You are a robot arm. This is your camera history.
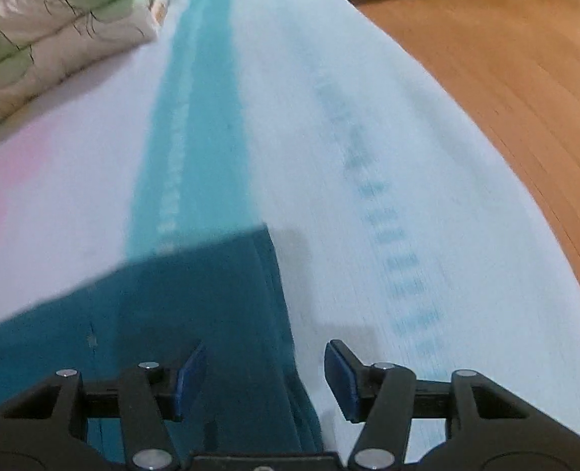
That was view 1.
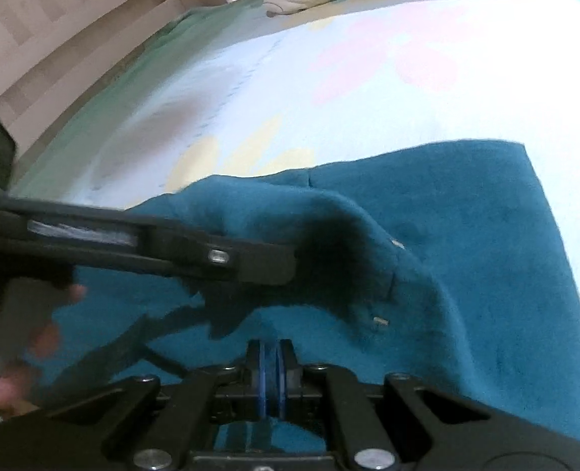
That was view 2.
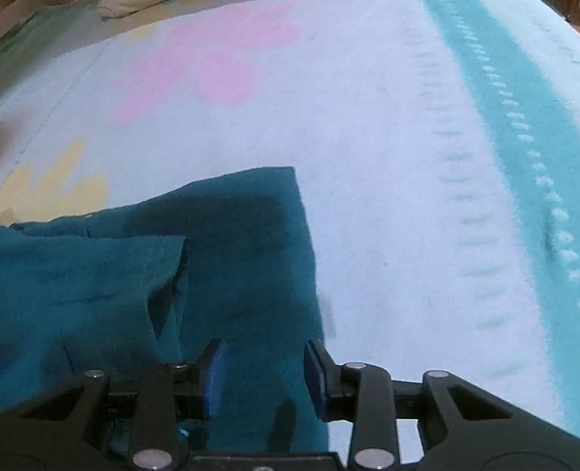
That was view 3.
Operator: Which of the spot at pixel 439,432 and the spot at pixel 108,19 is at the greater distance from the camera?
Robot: The spot at pixel 108,19.
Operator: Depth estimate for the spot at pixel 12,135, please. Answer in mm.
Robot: Approximately 458 mm.
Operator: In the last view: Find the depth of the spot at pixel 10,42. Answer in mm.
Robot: Approximately 725 mm.
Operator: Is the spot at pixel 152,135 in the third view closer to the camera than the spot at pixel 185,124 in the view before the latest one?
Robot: Yes.
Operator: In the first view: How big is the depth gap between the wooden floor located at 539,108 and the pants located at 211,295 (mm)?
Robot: Approximately 514 mm.
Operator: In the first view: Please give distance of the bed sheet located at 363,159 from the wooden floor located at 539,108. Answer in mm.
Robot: Approximately 788 mm.
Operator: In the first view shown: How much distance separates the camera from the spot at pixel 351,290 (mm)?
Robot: Approximately 209 mm.
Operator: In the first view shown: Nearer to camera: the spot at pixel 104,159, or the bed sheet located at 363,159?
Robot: The bed sheet located at 363,159.
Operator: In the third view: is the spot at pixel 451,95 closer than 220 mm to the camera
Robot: No.
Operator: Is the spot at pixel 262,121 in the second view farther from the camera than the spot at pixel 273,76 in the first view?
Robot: Yes.
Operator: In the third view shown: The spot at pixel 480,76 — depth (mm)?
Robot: Approximately 336 mm.
